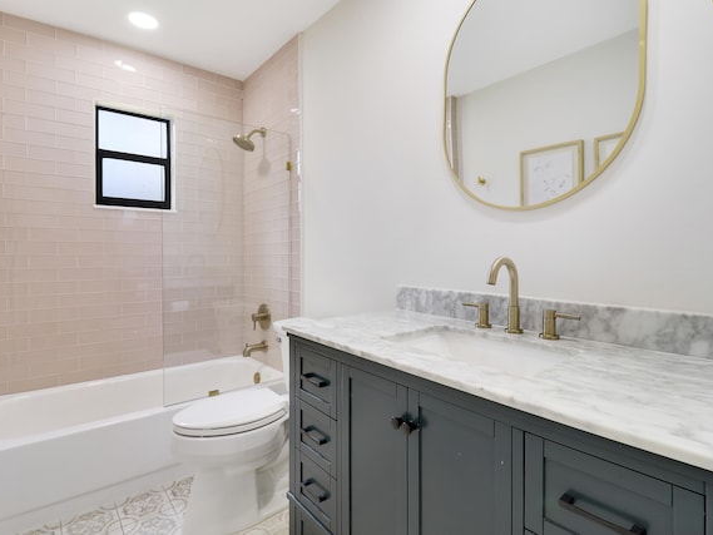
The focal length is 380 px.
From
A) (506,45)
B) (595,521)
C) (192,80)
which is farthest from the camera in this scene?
(192,80)

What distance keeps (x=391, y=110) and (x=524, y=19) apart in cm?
64

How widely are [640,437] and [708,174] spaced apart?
81 centimetres

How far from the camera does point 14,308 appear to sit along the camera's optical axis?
2.31 metres

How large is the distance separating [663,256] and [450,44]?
109 cm

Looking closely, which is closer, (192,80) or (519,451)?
(519,451)

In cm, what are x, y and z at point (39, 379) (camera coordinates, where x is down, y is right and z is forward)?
(71, -203, 239)

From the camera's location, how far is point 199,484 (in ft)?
5.58

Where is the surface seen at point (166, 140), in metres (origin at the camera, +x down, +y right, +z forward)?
(-0.92, -1.39, 2.75)

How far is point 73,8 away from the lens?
220 cm

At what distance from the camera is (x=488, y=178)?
1.47 meters

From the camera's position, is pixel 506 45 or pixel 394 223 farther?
pixel 394 223

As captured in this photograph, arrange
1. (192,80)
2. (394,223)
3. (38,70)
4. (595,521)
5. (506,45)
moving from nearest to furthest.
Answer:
1. (595,521)
2. (506,45)
3. (394,223)
4. (38,70)
5. (192,80)

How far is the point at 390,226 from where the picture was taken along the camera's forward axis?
72.8 inches

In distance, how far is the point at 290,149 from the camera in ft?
8.57

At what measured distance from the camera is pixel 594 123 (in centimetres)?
120

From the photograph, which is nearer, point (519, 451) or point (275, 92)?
point (519, 451)

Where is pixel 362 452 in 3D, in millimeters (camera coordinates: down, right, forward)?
(543, 17, 1126)

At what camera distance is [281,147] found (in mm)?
2680

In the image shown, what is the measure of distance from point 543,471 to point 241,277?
2431 millimetres

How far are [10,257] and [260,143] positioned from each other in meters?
1.72

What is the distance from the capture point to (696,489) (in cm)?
56

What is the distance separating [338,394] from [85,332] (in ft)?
7.36
